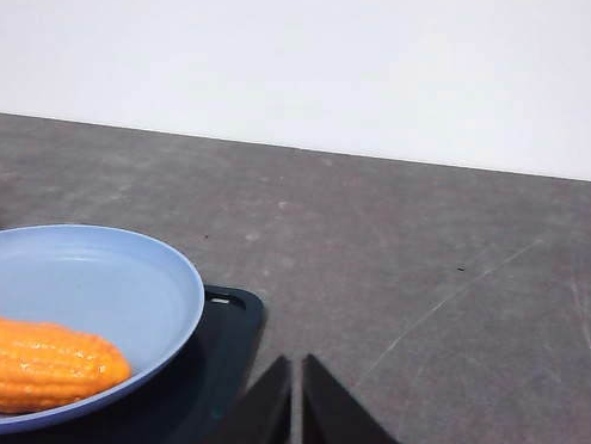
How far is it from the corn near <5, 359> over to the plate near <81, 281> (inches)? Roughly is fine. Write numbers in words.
Five inches.
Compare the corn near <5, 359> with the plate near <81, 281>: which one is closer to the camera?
The corn.
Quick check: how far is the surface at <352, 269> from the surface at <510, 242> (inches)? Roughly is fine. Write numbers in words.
Seven inches.
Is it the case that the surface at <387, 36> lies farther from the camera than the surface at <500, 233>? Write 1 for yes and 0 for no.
1
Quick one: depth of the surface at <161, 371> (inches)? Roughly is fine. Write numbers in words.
Thirteen inches.
